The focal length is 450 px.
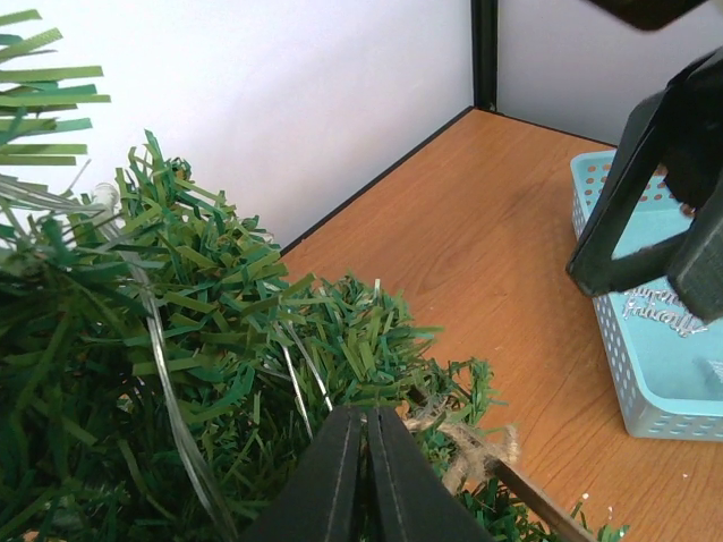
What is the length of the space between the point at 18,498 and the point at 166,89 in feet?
1.454

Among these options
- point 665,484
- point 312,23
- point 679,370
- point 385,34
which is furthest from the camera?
point 385,34

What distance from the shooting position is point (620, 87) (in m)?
0.626

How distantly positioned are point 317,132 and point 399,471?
1.876 feet

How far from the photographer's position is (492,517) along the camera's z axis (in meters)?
0.133

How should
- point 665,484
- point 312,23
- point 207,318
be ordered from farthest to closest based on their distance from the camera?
point 312,23, point 665,484, point 207,318

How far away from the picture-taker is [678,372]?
1.270 feet

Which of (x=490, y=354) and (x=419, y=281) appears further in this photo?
(x=419, y=281)

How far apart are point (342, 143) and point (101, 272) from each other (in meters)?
0.586

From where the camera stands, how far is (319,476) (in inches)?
2.53

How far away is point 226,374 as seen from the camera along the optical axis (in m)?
0.091

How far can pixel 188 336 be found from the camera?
0.084 meters

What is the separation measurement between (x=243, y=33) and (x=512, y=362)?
43.7 cm

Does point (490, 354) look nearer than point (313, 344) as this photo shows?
No

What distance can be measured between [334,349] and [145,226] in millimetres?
75

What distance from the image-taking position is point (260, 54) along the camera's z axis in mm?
490

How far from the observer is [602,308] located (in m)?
0.410

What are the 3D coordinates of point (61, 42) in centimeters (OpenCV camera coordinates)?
(-25.2, -19.2, 36.7)

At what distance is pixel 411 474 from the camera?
0.064 metres

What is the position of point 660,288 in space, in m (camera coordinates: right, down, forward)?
(0.302, 0.018, 0.446)

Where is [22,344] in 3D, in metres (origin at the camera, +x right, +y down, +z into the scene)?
(-0.059, 0.013, 0.075)

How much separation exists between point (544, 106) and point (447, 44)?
0.635 feet

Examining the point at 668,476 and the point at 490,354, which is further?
the point at 490,354
